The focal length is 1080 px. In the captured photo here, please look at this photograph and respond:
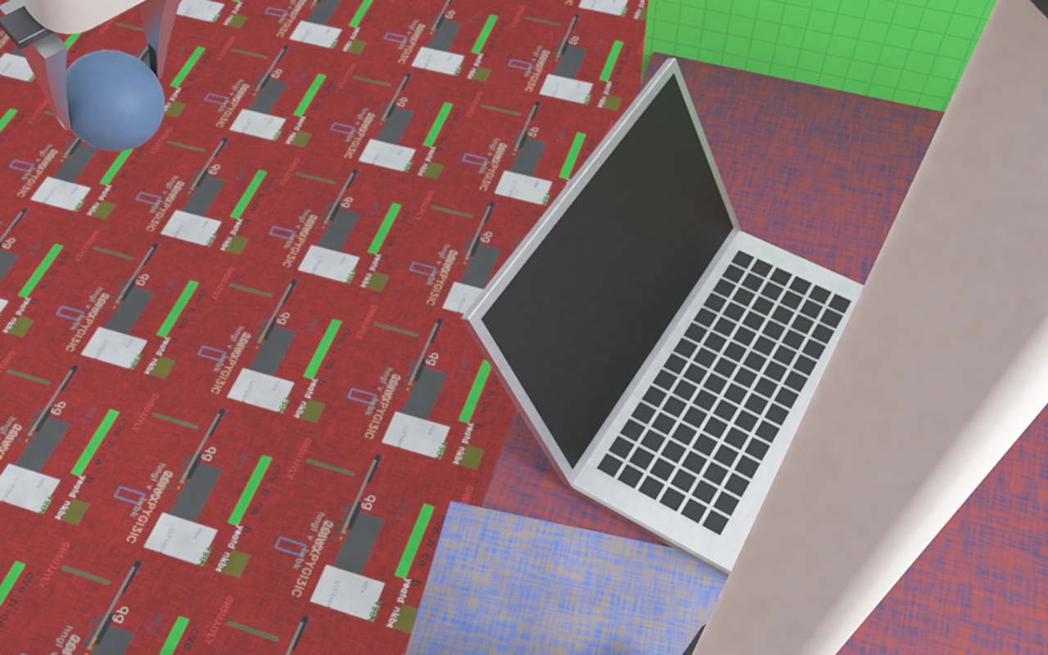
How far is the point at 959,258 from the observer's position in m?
0.252

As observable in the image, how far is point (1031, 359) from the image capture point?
265mm

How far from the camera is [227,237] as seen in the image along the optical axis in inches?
81.13

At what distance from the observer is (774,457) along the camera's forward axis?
0.881 meters

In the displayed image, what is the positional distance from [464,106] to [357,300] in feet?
1.724

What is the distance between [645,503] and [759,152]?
1.360 ft

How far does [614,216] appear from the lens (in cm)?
86.7

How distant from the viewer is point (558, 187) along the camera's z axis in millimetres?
2118

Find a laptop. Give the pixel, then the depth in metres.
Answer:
[661, 334], 0.938 metres

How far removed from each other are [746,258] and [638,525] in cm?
28.5

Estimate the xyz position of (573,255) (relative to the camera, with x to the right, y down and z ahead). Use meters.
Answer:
(0.038, -0.056, 0.835)

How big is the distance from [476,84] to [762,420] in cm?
153.3

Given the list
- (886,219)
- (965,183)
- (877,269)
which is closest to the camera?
(965,183)

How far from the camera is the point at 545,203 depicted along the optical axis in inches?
82.51

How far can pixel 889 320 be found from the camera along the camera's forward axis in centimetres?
28.7

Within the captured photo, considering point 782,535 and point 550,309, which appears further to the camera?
point 550,309

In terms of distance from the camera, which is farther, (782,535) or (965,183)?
(782,535)

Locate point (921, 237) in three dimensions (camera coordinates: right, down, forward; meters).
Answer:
(0.097, -0.022, 0.263)
